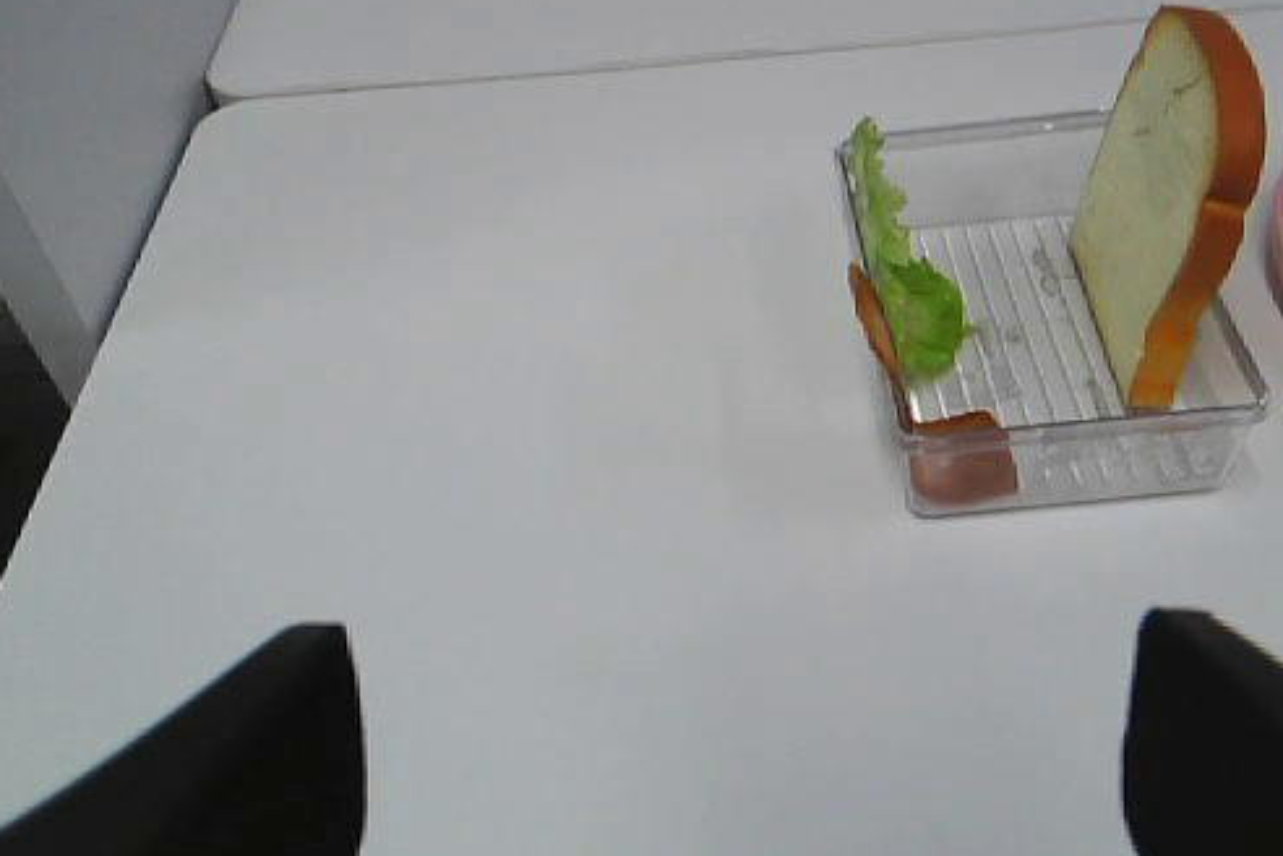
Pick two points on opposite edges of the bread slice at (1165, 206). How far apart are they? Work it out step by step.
True span ≈ 14.4 cm
Edge pixels: (1111, 369), (1227, 20)
Span in the image = sqrt((1227 - 1111)^2 + (369 - 20)^2) = 368 px
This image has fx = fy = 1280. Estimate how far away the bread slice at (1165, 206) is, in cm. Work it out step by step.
Depth = focal length * true span / span in the image = 1280 * 14.4 / 368 = 50.1 cm
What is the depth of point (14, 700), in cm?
45.9
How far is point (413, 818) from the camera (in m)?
0.42
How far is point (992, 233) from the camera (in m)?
0.61
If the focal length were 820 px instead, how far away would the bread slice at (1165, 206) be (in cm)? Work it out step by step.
Depth = focal length * true span / span in the image = 820 * 14.4 / 368 = 32.1 cm
